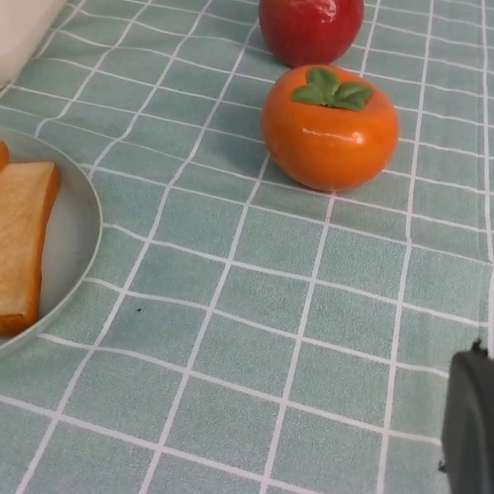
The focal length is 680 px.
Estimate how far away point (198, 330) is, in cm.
34.6
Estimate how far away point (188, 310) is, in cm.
35.5
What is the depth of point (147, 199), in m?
0.410
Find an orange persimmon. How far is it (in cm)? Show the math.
Location: (329, 115)
Opposite edges: (266, 98), (389, 160)
Apparent size = sqrt((389 - 266)**2 + (160 - 98)**2) = 138 px
Actual size ~ 8.4 cm
Distance = focal length * actual size / apparent size = 680 * 8.4 / 138 = 41.4 cm
